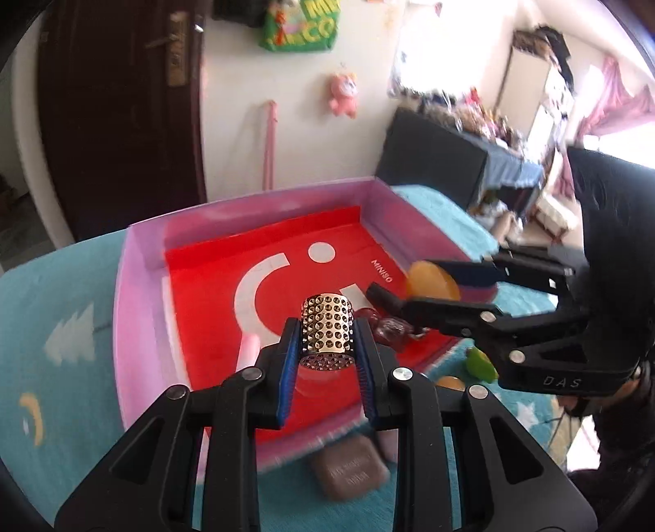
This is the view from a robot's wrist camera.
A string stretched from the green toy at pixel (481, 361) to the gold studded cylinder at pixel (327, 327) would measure 18 centimeters.
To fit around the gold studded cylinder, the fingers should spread 2 centimeters.
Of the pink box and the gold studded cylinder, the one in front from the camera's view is the gold studded cylinder.
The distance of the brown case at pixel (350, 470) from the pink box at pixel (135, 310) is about 21 centimeters.
